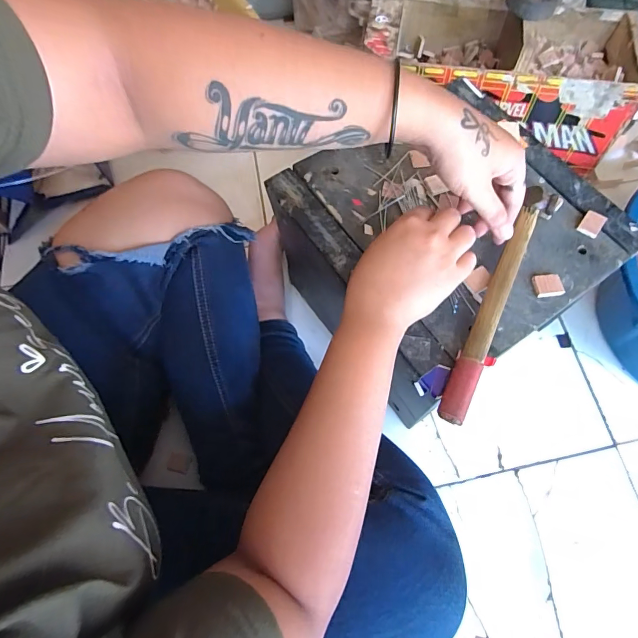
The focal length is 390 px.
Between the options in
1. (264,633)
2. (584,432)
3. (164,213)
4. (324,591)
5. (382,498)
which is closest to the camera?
(264,633)

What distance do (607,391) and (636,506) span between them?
16.0cm

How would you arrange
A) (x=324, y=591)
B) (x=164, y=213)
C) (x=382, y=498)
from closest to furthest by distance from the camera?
1. (x=324, y=591)
2. (x=382, y=498)
3. (x=164, y=213)

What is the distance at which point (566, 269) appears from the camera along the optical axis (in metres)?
0.35

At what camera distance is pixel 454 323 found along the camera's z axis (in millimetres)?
336

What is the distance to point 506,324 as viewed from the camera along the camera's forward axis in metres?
0.33

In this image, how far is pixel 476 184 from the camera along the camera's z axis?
289 mm

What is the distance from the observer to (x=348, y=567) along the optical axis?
24.4 centimetres

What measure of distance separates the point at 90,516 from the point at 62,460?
4.1 cm

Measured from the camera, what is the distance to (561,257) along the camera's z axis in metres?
0.35

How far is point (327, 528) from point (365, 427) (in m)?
0.07

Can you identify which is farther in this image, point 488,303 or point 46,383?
point 488,303

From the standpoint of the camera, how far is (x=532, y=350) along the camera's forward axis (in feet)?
1.73

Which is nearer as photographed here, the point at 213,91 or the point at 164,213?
the point at 213,91

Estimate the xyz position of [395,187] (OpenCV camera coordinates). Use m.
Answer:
(0.081, -0.133, 0.398)

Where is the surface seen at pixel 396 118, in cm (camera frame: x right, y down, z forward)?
(5.6, -13.9, 27.6)

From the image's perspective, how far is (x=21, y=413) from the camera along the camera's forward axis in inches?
9.12

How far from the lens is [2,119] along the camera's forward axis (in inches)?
8.60

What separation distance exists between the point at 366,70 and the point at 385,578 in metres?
0.35

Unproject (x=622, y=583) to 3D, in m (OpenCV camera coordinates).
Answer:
(0.387, 0.338, 0.440)

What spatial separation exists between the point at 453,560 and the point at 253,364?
28.4 centimetres

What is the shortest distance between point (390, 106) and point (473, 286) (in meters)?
0.17

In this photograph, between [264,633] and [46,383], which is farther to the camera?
[46,383]
